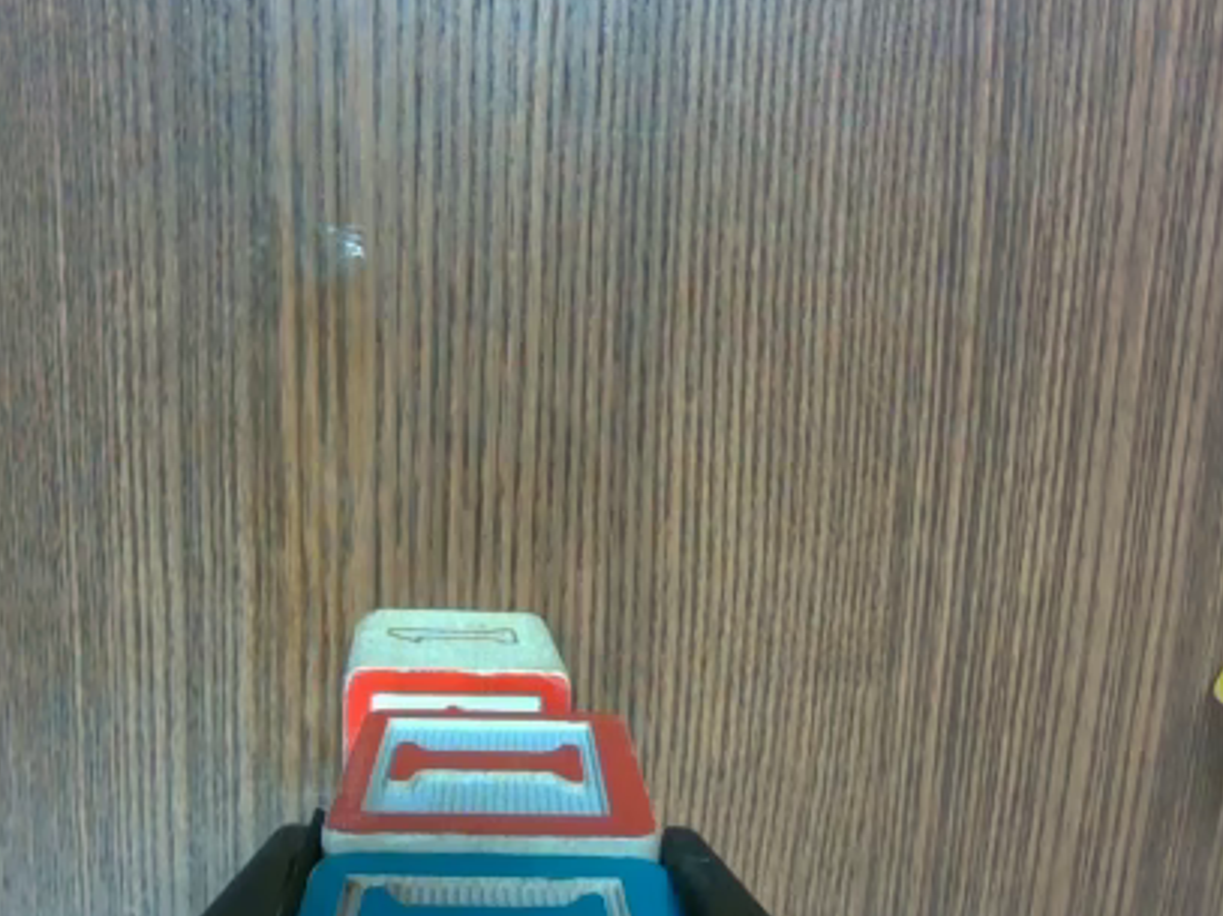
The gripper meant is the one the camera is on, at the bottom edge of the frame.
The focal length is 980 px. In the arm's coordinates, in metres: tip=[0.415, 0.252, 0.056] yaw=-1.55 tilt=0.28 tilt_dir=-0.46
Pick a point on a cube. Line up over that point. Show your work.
Cube: at (440, 659)
Where the gripper would land: (445, 662)
Gap right in the image: about -0.003 m
Gap up in the image: about 0.008 m
Image right, in the arm's axes = (cos(yaw), sin(yaw)) = (cos(-1.55), sin(-1.55)) = (0.021, -1.000)
Image up, in the arm's axes = (-sin(yaw), cos(yaw)) = (1.000, 0.021)
Move = gap right * image right + gap up * image up = -0.003 * (0.021, -1.000) + 0.008 * (1.000, 0.021) = (0.008, 0.003) m
Goal = tip + move = (0.415, 0.252) + (0.008, 0.003) = (0.423, 0.255) m
Length of the move = sqrt(0.008^2 + 0.003^2) = 0.009 m
Lined up to begin with (within 0.02 m)? 0.009 < 0.02, so yes
